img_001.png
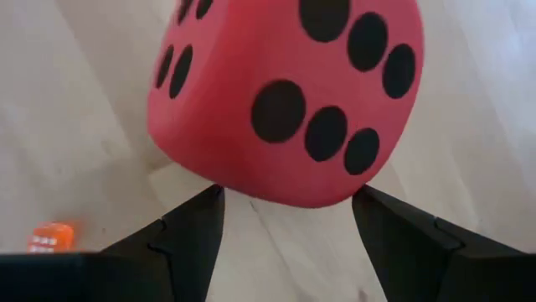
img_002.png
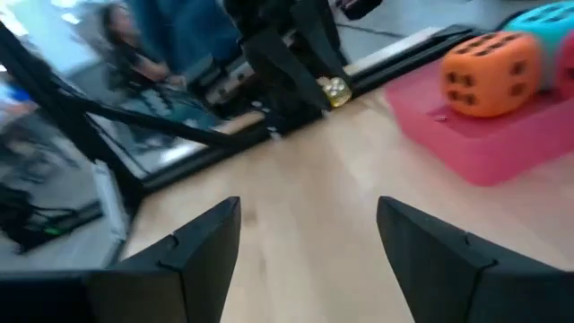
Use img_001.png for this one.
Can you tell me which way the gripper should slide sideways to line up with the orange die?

Left.

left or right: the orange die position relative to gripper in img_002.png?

Right.

